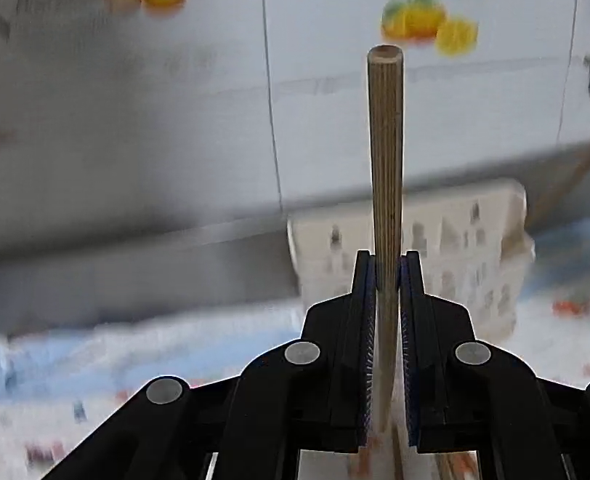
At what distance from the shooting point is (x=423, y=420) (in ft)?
0.231

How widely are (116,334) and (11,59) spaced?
10.31 inches

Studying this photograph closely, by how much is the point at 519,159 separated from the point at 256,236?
0.994 ft

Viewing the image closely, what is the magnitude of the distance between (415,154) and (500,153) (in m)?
0.108

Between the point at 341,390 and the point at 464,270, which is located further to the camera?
the point at 464,270

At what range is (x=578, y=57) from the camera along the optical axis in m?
0.396

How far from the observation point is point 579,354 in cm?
35.7

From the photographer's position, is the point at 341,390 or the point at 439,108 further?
the point at 439,108

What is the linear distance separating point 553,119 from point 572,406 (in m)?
0.477

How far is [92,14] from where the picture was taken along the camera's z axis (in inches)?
11.52

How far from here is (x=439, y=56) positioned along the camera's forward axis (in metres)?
0.370

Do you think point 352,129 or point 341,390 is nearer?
point 341,390

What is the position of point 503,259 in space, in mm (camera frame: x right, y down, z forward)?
(164, 20, 331)

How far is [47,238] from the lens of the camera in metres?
0.394

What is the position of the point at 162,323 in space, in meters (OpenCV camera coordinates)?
(-0.129, 0.083, 0.417)

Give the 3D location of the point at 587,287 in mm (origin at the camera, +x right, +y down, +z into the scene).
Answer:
(317, 67, 421)

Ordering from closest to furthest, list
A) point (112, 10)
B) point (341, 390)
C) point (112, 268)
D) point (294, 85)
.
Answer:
1. point (341, 390)
2. point (112, 10)
3. point (294, 85)
4. point (112, 268)

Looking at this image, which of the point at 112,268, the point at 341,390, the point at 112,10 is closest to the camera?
the point at 341,390

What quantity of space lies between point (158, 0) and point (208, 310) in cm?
28.2

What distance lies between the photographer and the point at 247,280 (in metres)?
0.427

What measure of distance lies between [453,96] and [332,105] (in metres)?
0.122

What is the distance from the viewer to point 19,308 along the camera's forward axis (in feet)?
1.306

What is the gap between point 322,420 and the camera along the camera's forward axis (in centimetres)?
7.3
